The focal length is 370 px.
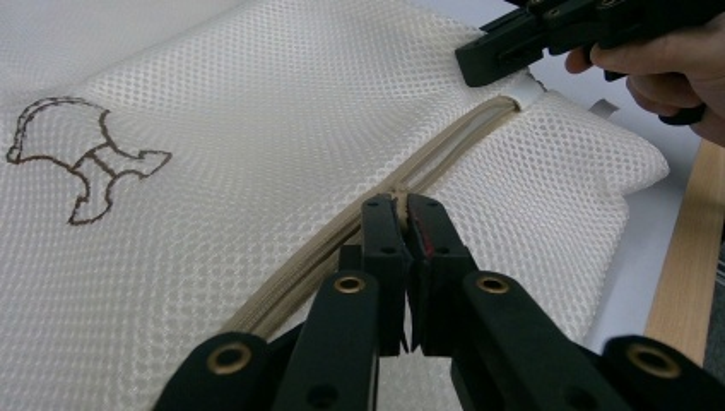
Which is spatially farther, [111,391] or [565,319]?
[565,319]

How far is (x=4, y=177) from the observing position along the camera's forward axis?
0.607 ft

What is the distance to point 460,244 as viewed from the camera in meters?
0.08

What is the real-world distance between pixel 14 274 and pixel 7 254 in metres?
0.01

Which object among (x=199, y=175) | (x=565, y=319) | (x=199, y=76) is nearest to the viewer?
(x=565, y=319)

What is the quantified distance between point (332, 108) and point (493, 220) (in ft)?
0.39

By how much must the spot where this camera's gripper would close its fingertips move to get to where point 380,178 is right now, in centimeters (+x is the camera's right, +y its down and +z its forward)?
(-0.3, -1.8, 3.2)

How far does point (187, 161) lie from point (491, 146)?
0.15 m

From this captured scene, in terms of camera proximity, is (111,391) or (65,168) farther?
(65,168)

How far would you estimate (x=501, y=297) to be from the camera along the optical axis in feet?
0.21

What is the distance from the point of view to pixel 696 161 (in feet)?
0.96

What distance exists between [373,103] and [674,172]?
244 millimetres

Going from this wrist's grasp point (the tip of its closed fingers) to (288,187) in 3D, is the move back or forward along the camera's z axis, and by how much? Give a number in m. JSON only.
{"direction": "forward", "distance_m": 0.050}

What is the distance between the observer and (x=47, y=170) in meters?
0.19

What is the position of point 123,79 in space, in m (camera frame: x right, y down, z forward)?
(-0.145, -0.076, 0.223)

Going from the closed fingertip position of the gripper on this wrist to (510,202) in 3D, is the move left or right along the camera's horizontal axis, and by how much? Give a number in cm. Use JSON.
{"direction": "right", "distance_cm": 5.9}

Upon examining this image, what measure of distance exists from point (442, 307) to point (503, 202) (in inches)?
4.21

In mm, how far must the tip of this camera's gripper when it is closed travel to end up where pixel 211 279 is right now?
64

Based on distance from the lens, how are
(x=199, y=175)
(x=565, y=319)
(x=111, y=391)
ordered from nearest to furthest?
(x=111, y=391)
(x=565, y=319)
(x=199, y=175)

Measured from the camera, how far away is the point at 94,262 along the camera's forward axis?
150 millimetres

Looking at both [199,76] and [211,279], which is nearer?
[211,279]

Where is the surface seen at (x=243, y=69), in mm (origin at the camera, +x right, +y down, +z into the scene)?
(-78, -89, 241)

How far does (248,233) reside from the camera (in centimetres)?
13.8

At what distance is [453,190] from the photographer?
0.523 feet

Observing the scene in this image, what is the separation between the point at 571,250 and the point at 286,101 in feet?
0.58

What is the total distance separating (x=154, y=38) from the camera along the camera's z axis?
0.896 feet

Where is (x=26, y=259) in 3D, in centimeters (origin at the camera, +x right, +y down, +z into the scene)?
(-14.6, 2.3, 16.0)
